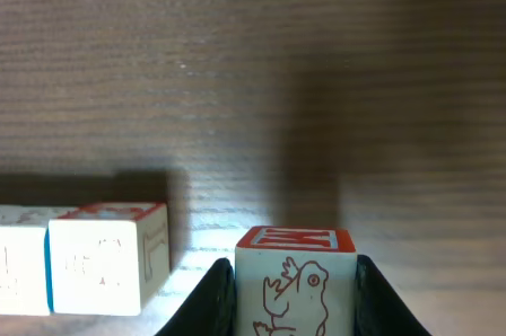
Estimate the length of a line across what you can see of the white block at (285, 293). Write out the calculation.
True size ≈ 2.6 cm
Edge pixels: (237, 293), (352, 293)
Apparent size = 352 - 237 = 115 px
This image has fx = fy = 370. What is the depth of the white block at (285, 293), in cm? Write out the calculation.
Distance from the camera = focal length × true size / apparent size = 370 × 2.6 / 115 = 8.4 cm
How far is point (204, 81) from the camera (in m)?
0.14
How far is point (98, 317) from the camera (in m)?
0.15
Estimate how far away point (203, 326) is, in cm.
6.4
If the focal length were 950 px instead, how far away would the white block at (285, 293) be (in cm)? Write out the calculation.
Distance from the camera = focal length × true size / apparent size = 950 × 2.6 / 115 = 21.5 cm
